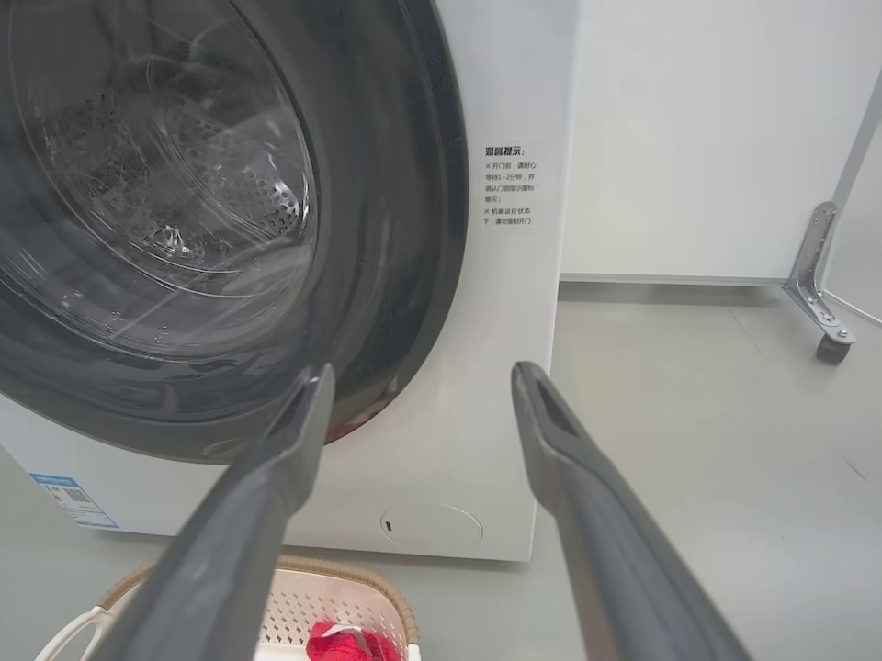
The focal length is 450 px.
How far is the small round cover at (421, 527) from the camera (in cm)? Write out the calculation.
Actual size ≈ 11.2 cm
Opposite edges: (380, 525), (483, 531)
Size in the image = √((483 − 380)² + (531 − 525)²) = 103 px
Distance = focal length × actual size / size in the image = 450 × 11.2 / 103 = 48.9 cm
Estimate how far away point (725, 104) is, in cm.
72.2
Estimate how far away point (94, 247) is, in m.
0.37
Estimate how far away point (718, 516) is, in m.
0.57
